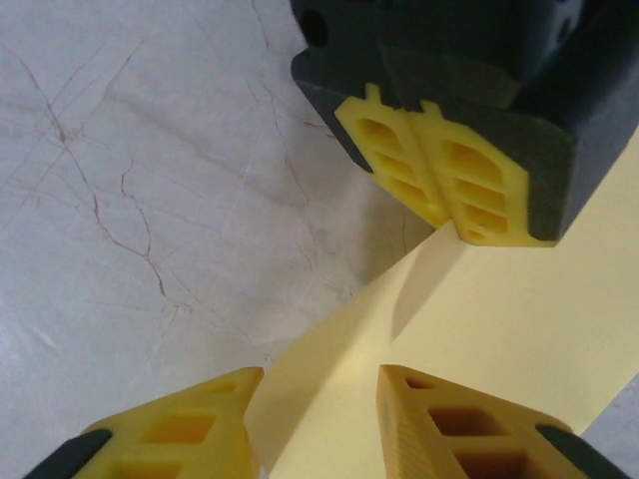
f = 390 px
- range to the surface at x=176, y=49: 11.9 centimetres
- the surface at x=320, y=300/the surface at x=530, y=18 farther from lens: the surface at x=320, y=300
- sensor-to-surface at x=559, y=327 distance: 13.5 centimetres
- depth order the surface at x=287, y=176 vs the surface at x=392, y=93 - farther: the surface at x=287, y=176
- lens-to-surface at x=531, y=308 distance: 13.2 centimetres
